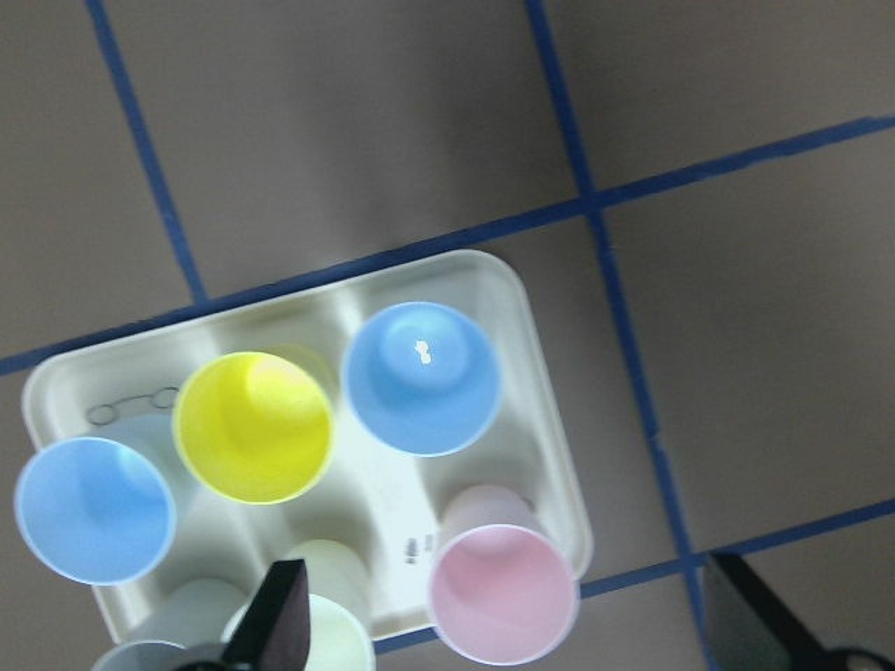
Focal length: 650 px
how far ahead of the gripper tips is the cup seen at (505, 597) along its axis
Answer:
178 mm.
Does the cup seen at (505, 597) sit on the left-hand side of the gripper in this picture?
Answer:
No.
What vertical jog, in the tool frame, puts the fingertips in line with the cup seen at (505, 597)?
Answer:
Down 103 mm.
